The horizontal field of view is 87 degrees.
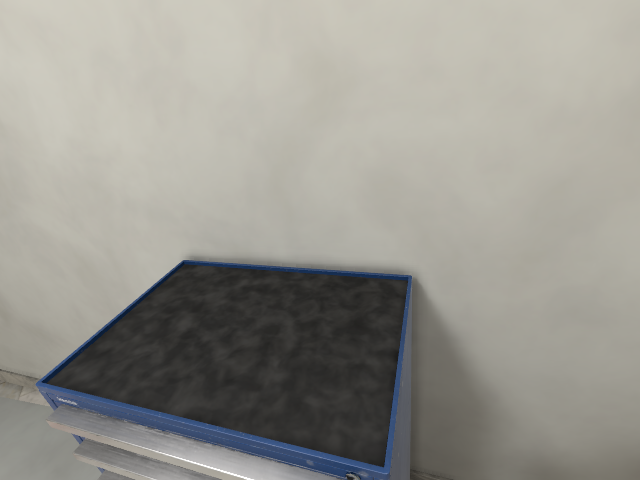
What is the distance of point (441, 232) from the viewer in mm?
757

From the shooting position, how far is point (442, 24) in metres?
0.576

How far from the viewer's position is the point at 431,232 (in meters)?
0.764

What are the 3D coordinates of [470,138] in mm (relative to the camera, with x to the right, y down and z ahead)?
(291, -196, 648)

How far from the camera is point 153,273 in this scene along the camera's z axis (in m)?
1.127

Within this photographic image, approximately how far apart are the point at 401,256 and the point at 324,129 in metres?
0.349

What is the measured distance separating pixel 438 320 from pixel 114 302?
1166 millimetres

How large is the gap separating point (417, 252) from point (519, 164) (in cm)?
27.8

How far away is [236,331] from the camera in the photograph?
729 millimetres

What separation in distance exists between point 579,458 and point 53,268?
187.4cm

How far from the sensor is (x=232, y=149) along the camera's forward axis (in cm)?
81.2

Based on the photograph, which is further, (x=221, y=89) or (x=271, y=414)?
(x=221, y=89)

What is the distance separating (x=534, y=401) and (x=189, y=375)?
89.4 centimetres

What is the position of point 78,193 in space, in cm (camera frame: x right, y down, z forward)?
(-75.4, -14.5, 104.6)

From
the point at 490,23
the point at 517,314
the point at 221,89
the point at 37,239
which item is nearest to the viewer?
the point at 490,23

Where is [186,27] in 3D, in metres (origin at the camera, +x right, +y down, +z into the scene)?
(-0.281, -0.447, 0.705)

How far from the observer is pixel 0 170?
3.619 feet

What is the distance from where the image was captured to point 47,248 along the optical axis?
1237 mm

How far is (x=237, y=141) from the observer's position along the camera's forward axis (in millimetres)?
798

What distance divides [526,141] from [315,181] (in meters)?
0.430

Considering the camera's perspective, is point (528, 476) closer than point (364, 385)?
No

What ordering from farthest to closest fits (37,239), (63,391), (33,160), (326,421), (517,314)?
(37,239)
(33,160)
(517,314)
(63,391)
(326,421)

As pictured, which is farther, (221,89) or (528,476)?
(528,476)
